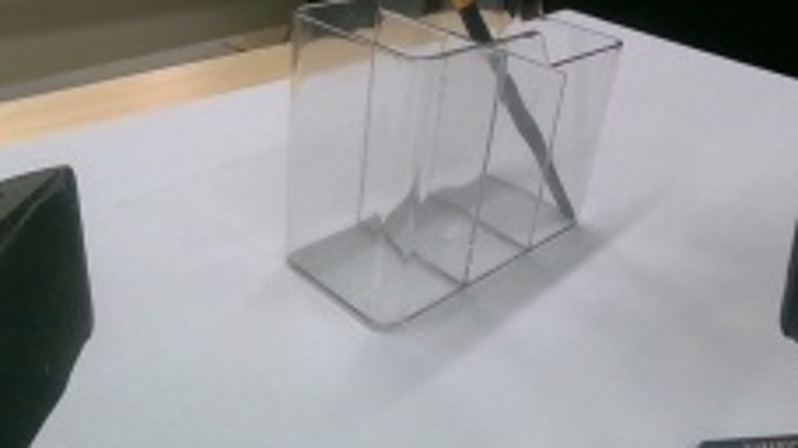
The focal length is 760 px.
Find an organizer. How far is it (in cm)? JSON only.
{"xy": [446, 124], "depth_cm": 24.0}
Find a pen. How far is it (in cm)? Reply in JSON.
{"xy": [796, 446], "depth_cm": 23.0}
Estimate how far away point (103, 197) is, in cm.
32.8
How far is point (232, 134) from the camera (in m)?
0.394
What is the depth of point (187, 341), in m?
0.253
